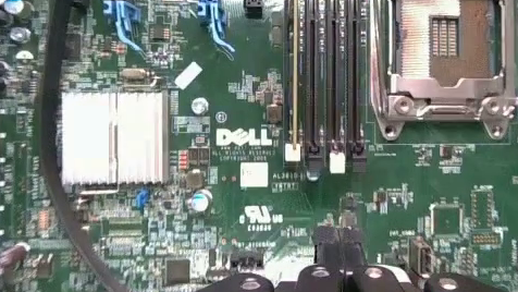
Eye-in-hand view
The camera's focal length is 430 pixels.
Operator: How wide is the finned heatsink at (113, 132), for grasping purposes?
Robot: about 0.05 metres
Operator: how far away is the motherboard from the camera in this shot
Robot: about 0.21 metres
